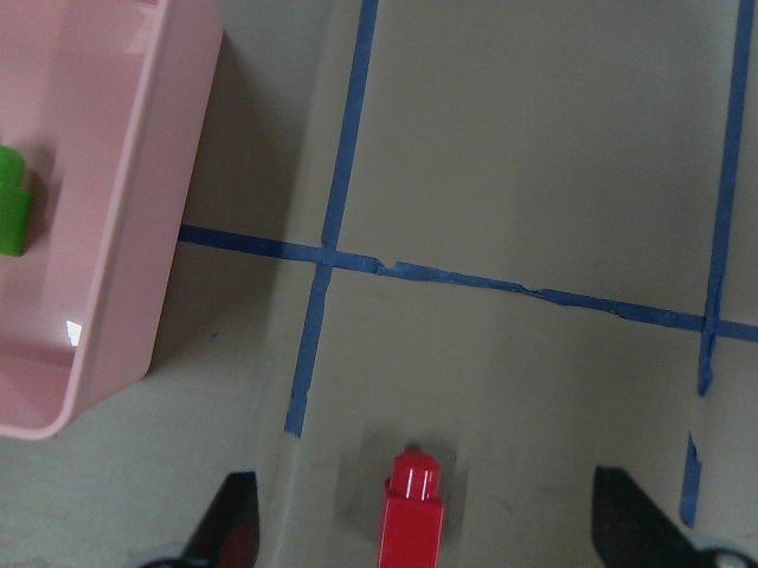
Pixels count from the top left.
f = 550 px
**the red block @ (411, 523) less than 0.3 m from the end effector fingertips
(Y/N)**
Y

